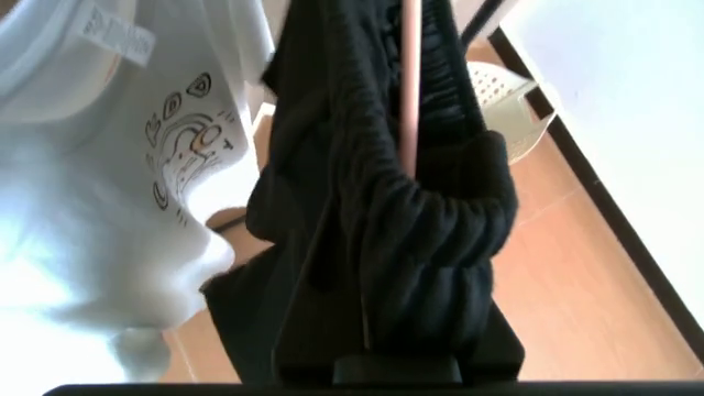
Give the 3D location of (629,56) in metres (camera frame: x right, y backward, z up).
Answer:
(0.904, -1.117, 0.453)

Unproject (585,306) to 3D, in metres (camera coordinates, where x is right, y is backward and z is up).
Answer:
(0.923, -1.353, -0.418)

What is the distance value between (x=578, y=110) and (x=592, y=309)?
2.512ft

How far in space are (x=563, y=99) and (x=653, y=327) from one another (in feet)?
3.141

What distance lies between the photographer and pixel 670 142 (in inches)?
42.95

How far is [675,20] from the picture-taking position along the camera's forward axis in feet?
3.268

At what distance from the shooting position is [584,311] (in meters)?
1.343

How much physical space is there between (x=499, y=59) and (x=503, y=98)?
37.3cm

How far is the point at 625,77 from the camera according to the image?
1.145m

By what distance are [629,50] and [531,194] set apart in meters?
0.594

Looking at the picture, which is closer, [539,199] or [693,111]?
[693,111]

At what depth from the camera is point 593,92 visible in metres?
1.247

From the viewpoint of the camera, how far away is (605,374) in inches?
50.43

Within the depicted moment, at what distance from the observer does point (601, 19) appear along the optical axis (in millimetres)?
1166

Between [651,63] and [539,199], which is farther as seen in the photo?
[539,199]

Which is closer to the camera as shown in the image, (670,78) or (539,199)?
(670,78)

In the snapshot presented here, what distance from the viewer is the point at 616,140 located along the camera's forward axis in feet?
4.018

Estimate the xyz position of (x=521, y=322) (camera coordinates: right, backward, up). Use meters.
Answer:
(0.645, -1.294, -0.459)

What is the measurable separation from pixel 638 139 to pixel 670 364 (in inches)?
34.65

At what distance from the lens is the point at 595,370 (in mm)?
1276

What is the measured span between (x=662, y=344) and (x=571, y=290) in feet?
1.310
